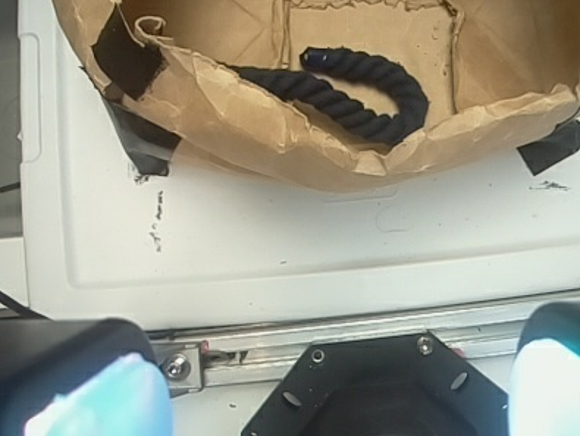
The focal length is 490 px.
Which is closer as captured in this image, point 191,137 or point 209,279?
point 191,137

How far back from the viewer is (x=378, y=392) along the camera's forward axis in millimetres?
263

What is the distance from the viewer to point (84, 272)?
1.014 ft

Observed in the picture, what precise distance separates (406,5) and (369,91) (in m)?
0.062

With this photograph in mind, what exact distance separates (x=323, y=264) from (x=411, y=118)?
103 mm

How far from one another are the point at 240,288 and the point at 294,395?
0.228 ft

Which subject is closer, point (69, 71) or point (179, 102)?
point (179, 102)

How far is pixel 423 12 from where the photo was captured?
0.959 ft

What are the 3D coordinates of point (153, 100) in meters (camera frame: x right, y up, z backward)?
(-0.054, 0.046, -0.189)

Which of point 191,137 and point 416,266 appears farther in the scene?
point 416,266

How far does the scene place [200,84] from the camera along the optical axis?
0.174 m

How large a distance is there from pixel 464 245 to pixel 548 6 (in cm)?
15.6

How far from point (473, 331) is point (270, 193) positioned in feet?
0.487

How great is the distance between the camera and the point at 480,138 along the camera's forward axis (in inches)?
6.55

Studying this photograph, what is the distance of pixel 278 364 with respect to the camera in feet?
0.979

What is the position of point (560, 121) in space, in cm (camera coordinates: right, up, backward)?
(10.1, 3.6, -17.1)

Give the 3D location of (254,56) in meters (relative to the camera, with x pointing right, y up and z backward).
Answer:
(-0.023, 0.101, -0.298)

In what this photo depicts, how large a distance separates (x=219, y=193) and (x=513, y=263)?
18.5 centimetres

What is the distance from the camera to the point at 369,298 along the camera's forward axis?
0.295m

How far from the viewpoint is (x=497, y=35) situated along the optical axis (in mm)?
286

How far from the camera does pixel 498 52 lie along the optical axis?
11.21 inches
